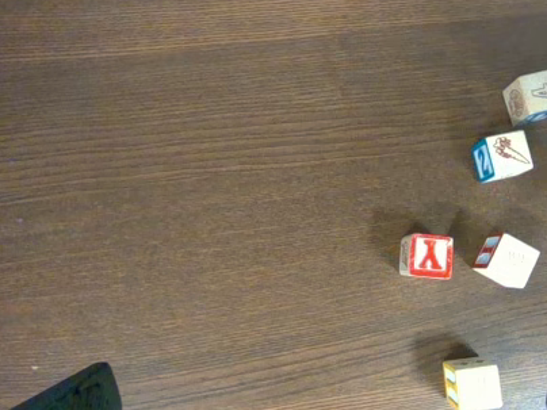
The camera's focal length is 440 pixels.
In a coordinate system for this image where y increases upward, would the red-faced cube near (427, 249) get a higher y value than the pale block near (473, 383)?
Yes.
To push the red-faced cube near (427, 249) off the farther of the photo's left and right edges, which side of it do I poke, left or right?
Right.
